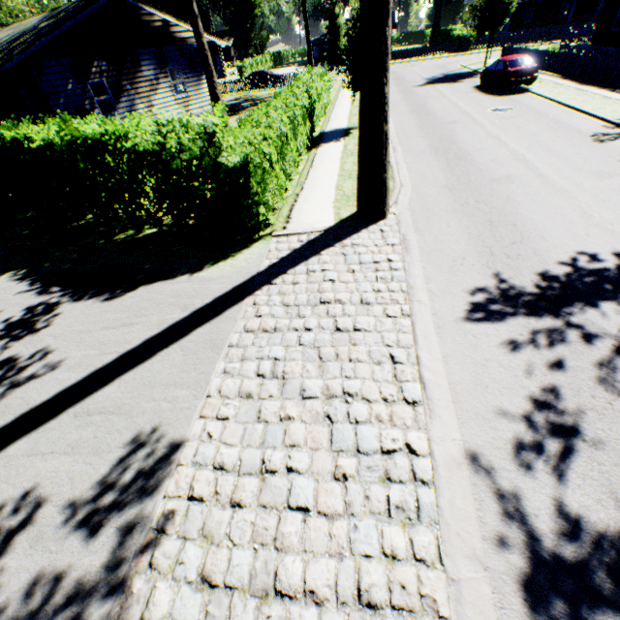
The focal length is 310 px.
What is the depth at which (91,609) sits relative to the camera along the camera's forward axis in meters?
3.05

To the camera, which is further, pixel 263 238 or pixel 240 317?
pixel 263 238

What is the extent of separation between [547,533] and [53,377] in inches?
289

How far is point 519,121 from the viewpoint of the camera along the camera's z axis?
14383 mm

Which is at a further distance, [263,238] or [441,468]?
[263,238]

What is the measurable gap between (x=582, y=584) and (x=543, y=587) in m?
0.34

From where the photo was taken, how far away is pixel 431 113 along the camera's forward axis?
57.5 feet

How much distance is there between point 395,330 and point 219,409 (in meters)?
3.12

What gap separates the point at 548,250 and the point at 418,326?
3.81 meters

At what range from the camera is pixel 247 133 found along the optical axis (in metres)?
9.12

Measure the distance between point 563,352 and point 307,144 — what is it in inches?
510

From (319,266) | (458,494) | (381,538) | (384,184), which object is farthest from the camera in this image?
(384,184)

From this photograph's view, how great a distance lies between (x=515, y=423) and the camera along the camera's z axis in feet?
12.9

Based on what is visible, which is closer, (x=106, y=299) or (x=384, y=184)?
(x=106, y=299)

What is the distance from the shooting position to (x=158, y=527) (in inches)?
138

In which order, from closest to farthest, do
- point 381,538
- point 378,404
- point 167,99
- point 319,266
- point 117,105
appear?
point 381,538, point 378,404, point 319,266, point 117,105, point 167,99

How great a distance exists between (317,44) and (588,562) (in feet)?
249

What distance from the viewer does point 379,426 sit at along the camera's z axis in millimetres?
4062

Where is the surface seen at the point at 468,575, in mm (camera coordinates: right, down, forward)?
(1489, 2500, 2914)

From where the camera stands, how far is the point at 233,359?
17.3 ft

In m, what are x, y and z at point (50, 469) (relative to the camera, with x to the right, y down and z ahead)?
(-3.50, 2.15, 4.18)

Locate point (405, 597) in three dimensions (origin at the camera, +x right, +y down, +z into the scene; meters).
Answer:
(0.87, 2.63, 2.84)

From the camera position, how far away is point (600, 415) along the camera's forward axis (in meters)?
3.91
